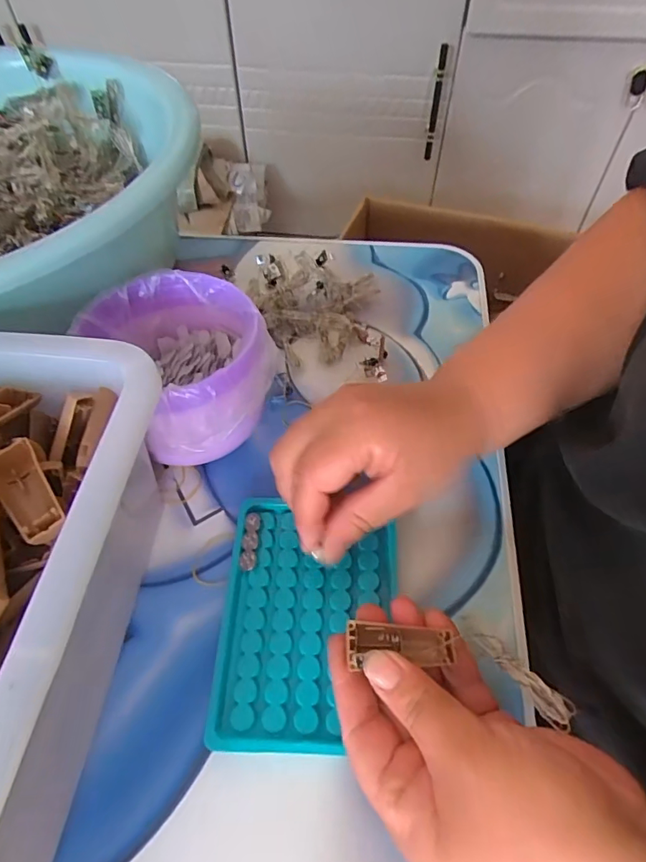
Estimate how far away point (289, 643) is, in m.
0.26
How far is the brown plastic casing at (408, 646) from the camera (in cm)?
22.9
